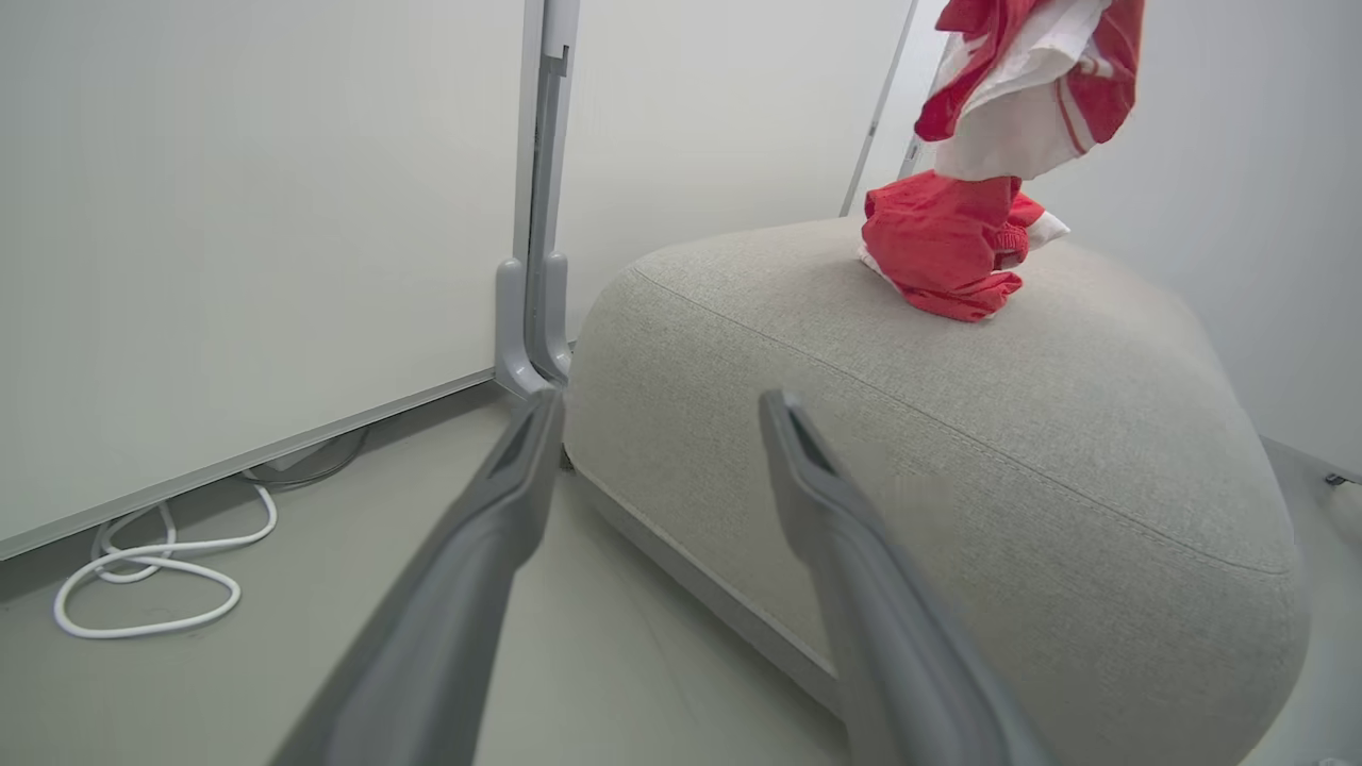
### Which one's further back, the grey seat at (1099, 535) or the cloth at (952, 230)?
The cloth sits farther back.

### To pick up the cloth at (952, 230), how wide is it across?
Something like 0.127 meters.

